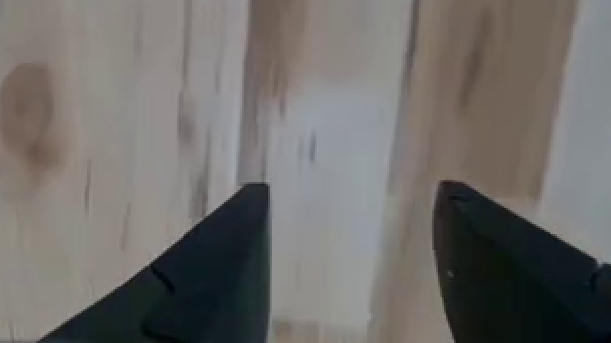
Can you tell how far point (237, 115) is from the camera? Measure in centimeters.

18.6 cm

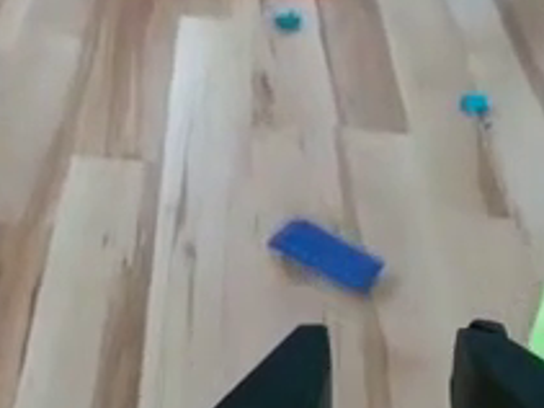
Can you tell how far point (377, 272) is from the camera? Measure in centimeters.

37.8 cm

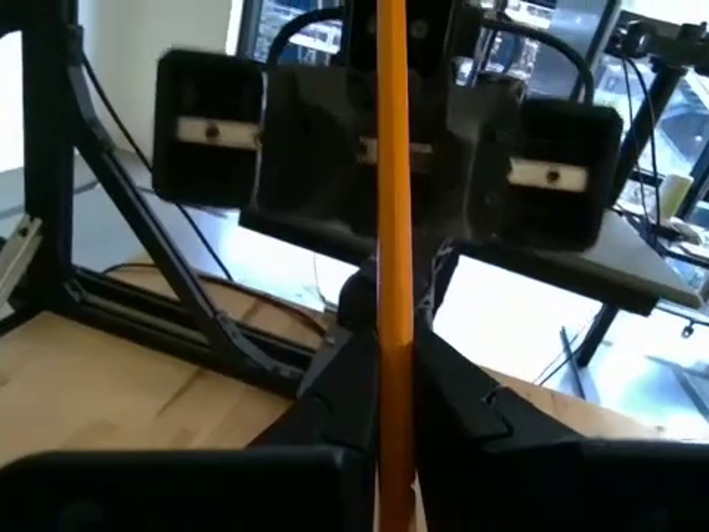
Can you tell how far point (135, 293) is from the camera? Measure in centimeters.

55.2 cm

